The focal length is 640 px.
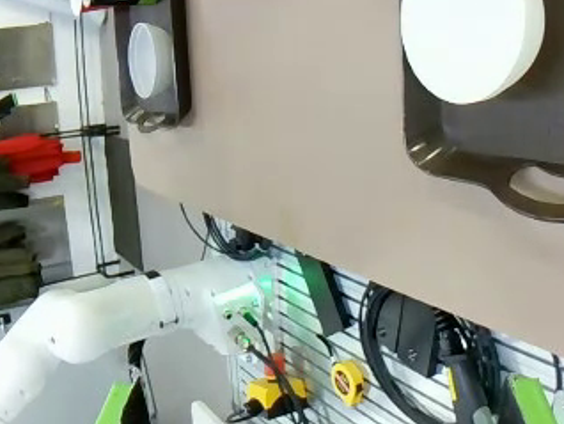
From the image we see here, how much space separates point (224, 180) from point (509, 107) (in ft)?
1.64

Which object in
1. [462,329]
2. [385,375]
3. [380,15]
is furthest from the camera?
[385,375]

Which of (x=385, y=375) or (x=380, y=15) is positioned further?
(x=385, y=375)

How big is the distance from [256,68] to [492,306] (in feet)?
1.35

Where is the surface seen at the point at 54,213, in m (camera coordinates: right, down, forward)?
(-1.500, 0.009, 4.054)

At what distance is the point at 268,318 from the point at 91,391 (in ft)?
12.27

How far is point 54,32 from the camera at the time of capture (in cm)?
394.7

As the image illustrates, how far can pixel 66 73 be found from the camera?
404.1 cm

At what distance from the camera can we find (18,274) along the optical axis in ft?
12.77

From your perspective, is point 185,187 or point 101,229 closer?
point 185,187

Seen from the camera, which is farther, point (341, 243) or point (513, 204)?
point (341, 243)

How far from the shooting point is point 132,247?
4.24 metres

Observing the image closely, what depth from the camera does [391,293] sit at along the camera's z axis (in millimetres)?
819

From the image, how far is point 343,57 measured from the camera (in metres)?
0.61

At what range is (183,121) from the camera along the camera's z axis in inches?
38.20

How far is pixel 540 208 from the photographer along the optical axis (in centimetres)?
39.6

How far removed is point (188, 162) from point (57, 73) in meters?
3.42

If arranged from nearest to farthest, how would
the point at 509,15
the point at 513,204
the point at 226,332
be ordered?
the point at 509,15 < the point at 513,204 < the point at 226,332

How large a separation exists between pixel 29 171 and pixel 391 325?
11.297ft

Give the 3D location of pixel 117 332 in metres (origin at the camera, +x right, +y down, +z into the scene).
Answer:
(-0.269, 0.196, 1.015)

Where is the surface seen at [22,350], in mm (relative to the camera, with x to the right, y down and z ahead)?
(-424, 223, 973)

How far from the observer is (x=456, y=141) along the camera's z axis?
0.49 meters

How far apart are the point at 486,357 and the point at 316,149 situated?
11.96 inches
